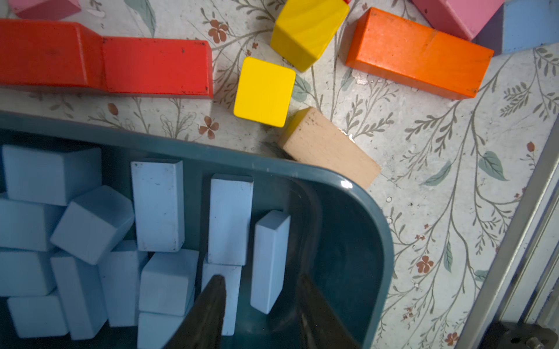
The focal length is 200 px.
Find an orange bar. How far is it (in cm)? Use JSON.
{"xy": [399, 50], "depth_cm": 12.0}
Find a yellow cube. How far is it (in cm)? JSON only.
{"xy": [266, 80], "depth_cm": 10.1}
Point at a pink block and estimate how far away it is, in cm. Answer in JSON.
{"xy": [458, 17], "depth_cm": 11.8}
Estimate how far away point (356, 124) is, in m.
0.14
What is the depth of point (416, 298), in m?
0.18
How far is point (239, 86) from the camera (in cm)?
10.1
